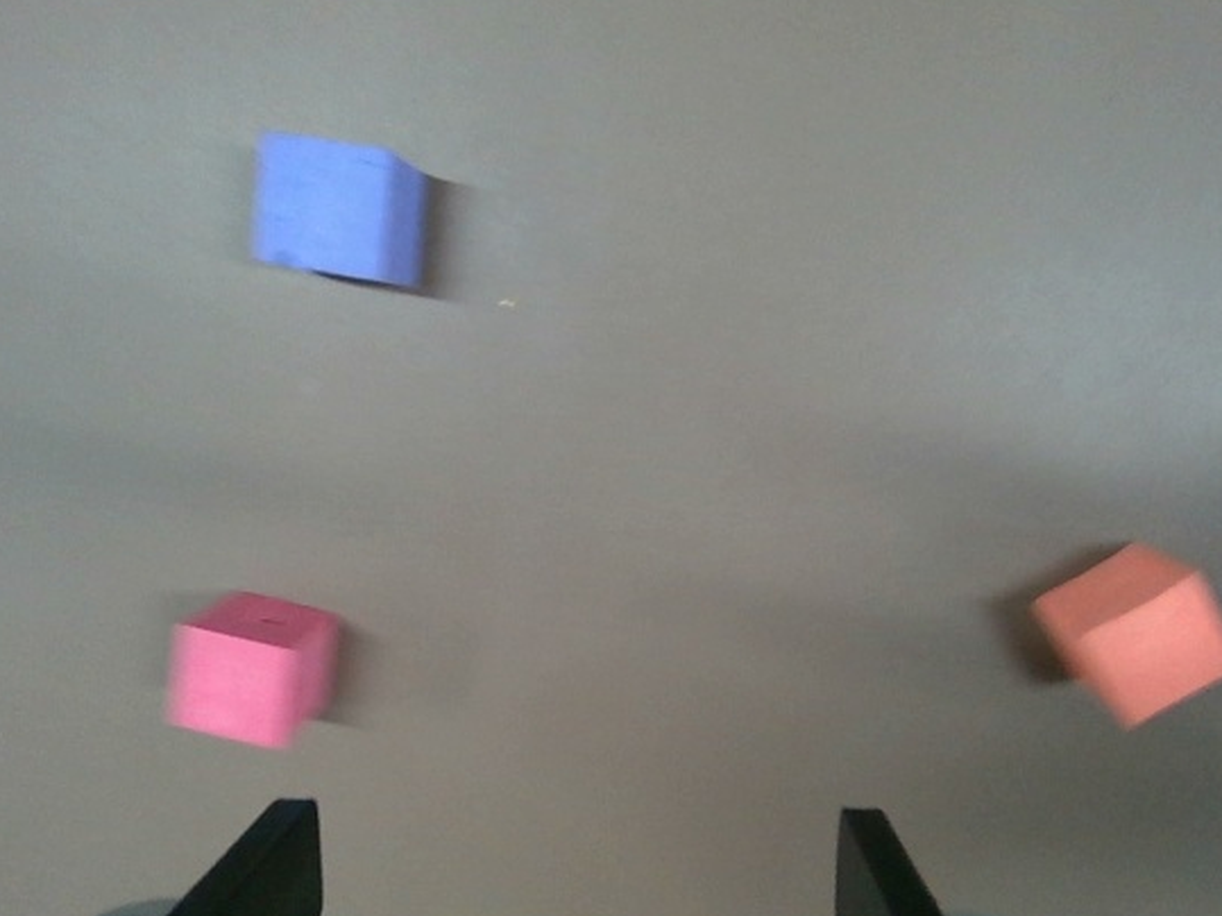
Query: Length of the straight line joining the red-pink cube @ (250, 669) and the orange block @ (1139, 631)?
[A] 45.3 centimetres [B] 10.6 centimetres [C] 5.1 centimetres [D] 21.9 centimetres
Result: A
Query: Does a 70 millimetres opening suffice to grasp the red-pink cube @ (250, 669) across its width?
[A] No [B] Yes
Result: A
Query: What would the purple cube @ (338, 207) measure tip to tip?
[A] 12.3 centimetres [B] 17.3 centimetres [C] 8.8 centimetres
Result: C
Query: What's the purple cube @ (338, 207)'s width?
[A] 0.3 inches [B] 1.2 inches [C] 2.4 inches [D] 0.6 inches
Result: C
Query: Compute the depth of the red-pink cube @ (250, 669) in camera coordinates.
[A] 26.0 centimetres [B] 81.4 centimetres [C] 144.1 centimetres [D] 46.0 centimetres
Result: D
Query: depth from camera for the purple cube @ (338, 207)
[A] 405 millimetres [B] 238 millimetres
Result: A
